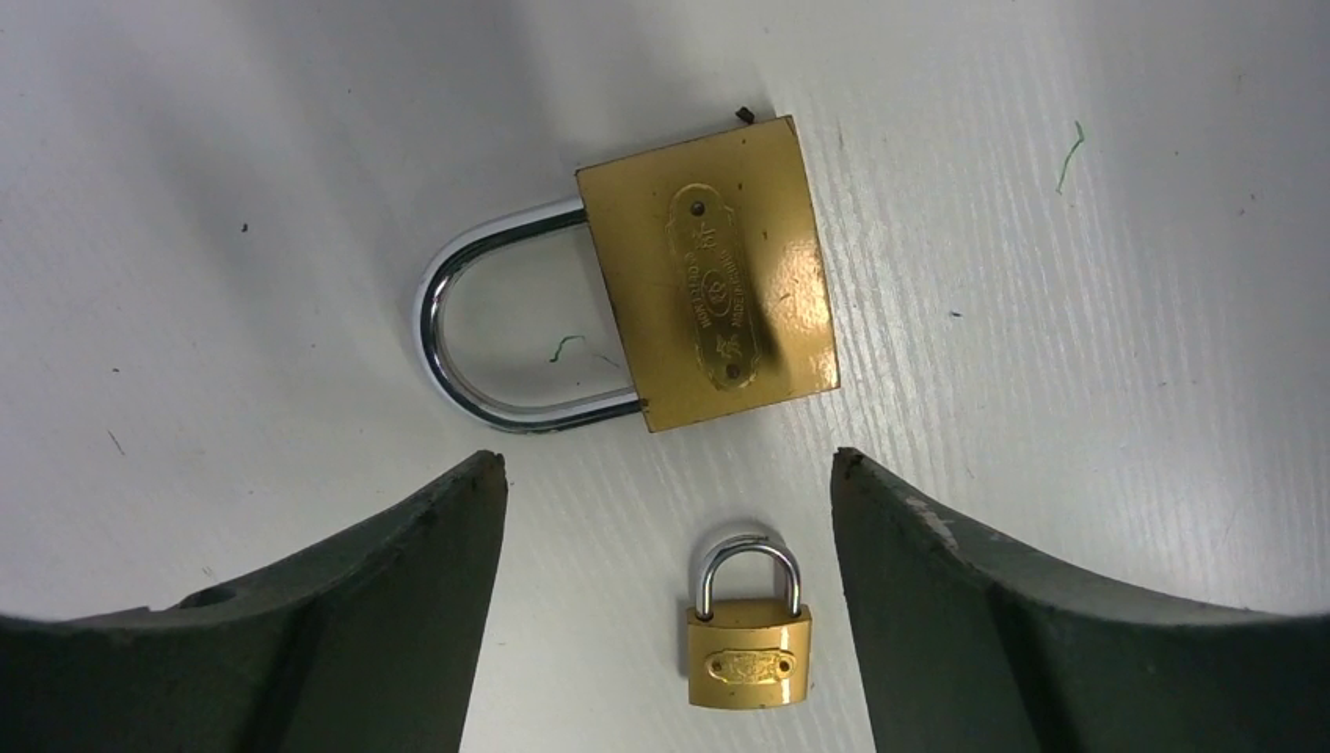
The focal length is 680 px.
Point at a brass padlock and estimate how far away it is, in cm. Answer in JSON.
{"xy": [695, 207], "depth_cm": 15.1}
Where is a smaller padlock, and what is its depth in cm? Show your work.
Position in the image: (750, 634)
Edges: (687, 622), (810, 622)
Span in pixels = 810 - 687 = 123 px
Physical span: about 3.6 cm
Depth = focal length * physical span / span in pixels = 680 * 3.6 / 123 = 19.9 cm
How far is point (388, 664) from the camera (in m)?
0.087
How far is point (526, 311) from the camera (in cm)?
17.4
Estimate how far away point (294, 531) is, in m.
0.191
